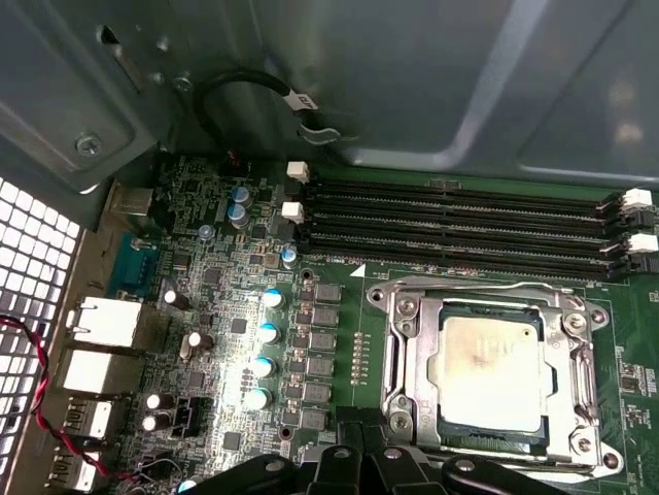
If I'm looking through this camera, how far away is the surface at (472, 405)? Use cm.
About 15.8 centimetres.
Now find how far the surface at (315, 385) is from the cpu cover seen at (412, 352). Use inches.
About 1.6 inches.
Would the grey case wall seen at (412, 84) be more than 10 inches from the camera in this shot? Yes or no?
No.
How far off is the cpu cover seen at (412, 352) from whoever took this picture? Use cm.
About 16.6 centimetres.
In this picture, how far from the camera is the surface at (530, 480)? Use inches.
About 3.7 inches.
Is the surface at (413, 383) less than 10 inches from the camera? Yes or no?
Yes.
